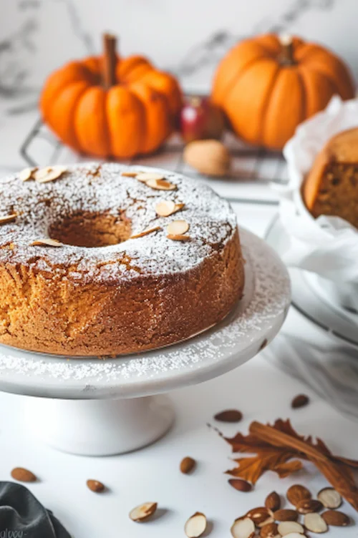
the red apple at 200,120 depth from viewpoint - 46.0 inches
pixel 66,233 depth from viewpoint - 32.8 inches
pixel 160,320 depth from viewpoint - 30.9 inches
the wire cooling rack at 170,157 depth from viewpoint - 46.8 inches
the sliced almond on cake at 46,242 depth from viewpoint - 31.1 inches
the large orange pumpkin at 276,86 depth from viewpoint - 45.9 inches
